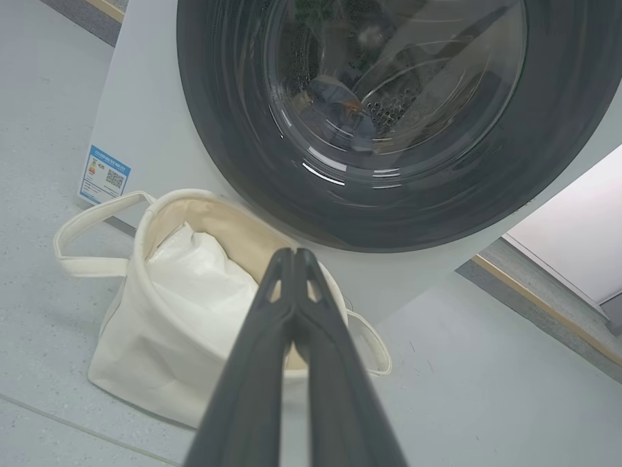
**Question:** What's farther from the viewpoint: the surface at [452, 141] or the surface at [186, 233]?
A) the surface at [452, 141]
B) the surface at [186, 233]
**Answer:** B

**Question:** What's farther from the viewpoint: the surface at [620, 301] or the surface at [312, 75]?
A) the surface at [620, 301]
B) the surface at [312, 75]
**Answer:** A

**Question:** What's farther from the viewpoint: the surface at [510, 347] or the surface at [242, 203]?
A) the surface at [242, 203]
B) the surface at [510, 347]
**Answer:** B

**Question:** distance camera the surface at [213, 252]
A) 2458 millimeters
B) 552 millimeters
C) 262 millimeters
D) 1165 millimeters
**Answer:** B

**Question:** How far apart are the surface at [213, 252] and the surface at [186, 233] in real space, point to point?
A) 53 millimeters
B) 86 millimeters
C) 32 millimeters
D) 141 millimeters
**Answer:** A

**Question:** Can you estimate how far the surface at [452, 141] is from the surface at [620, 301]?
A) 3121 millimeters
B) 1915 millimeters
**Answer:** B

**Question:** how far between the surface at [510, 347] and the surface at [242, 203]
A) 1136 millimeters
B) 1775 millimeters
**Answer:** A

